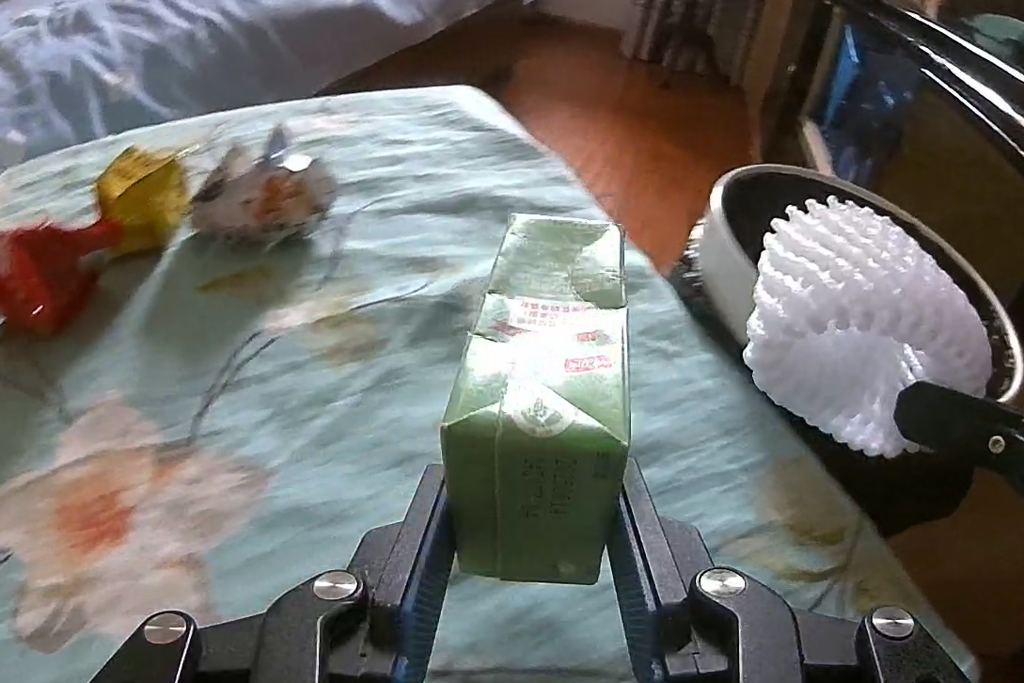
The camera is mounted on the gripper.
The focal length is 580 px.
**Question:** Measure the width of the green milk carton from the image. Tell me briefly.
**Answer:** It measures about 3.1cm.

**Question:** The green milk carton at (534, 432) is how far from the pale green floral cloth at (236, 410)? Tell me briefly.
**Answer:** Close to 14.2cm.

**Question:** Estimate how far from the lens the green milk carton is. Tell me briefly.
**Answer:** It's roughly 9.3cm from the lens.

